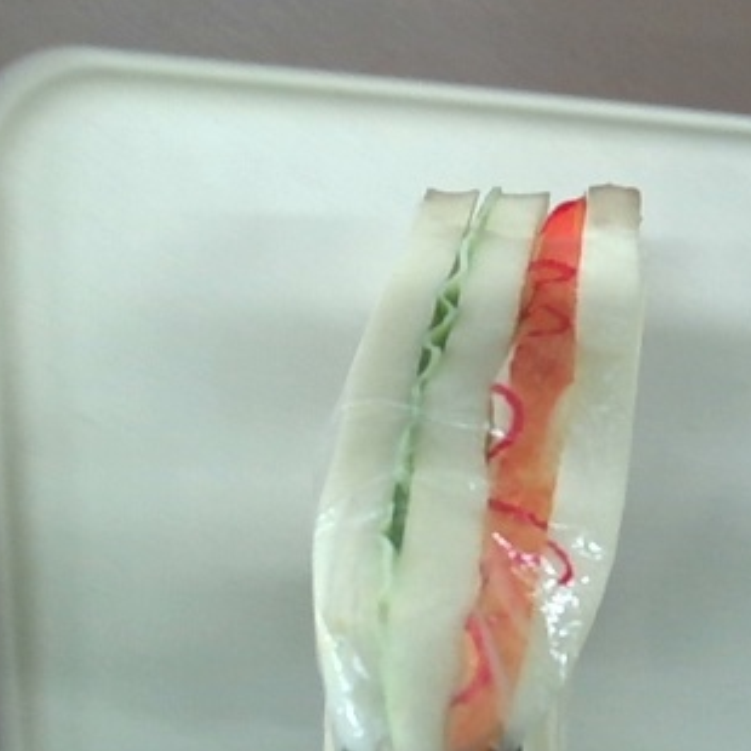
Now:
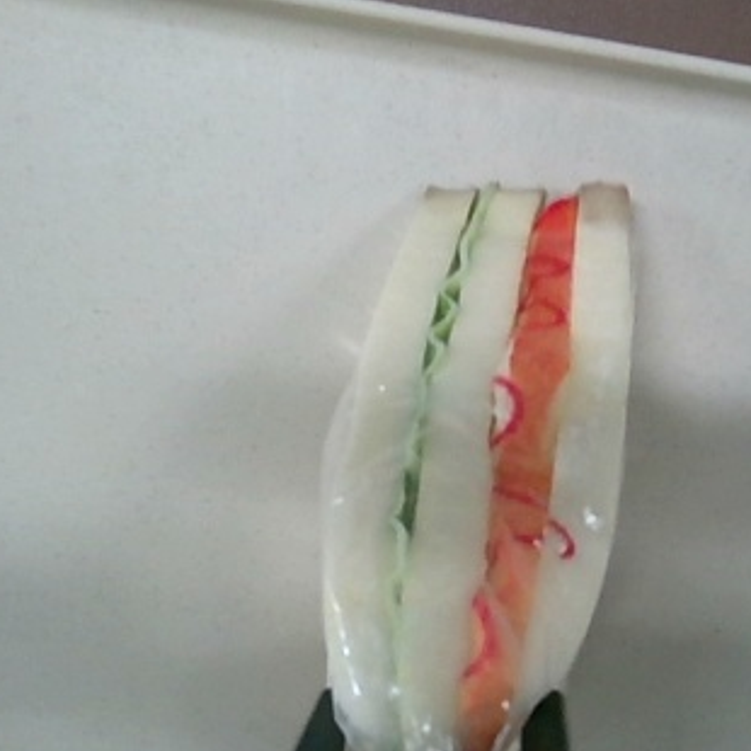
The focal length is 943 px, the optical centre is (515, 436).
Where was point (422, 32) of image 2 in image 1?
[575, 114]
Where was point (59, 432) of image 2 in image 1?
[296, 451]
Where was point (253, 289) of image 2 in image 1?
hidden
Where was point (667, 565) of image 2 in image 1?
out of view
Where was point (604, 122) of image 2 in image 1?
[720, 174]
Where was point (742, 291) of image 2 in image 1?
out of view
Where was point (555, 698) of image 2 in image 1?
on the gripper
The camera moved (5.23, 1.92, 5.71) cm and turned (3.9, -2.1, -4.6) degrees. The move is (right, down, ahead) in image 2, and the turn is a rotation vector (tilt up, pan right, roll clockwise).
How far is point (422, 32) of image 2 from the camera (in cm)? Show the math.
In image 1: (575, 114)
Lens distortion: small
With the camera's turn undone = (575, 114) rotated by (-3.9, 2.1, 4.6) degrees = (631, 190)
Disparity in x = 631 - 422 = 209 px
Pixels from centre = 631 - 515 = 116 px
Depth = (focal length * move right - pixels from centre * move ahead) / disparity = (943 * 5.23 - 116 * 5.71) / 209 = (4931.89 - 662.36) / 209 = 4269.53 / 209 = 20.4 cm
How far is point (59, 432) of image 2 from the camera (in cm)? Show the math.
In image 1: (296, 451)
Lens distortion: small
With the camera's turn undone = (296, 451) rotated by (-3.9, 2.1, 4.6) degrees = (328, 499)
Disparity in x = 328 - 59 = 269 px
Pixels from centre = 328 - 515 = -187 px
Depth = (focal length * move right - pixels from centre * move ahead) / disparity = (943 * 5.23 - (-187) * 5.71) / 269 = (4931.89 - (-1067.77)) / 269 = 5999.66 / 269 = 22.3 cm
